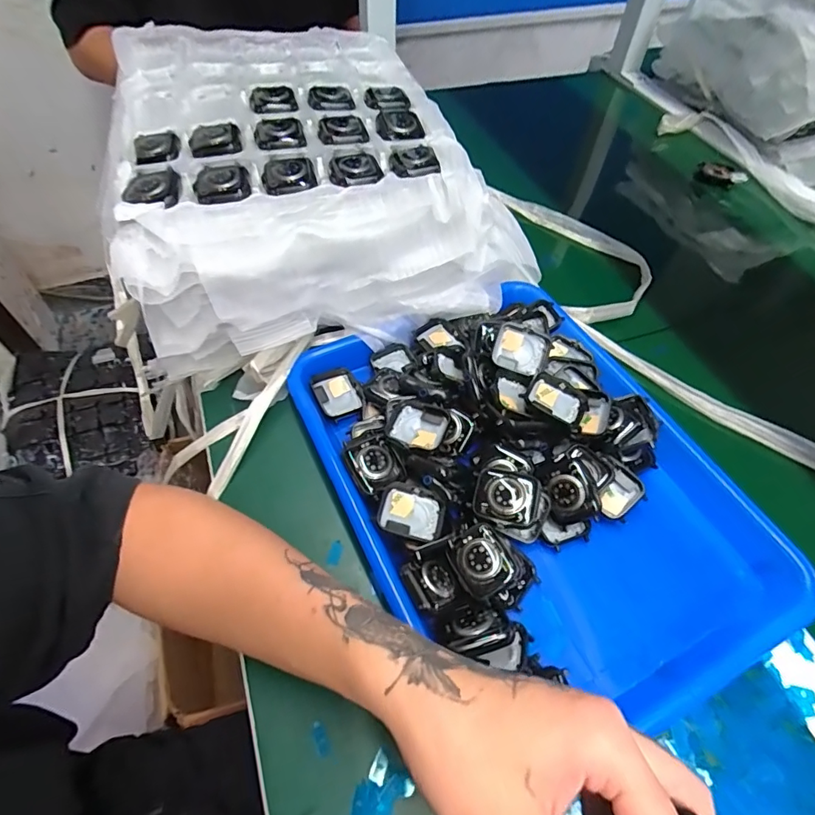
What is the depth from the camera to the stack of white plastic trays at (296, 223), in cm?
47.5
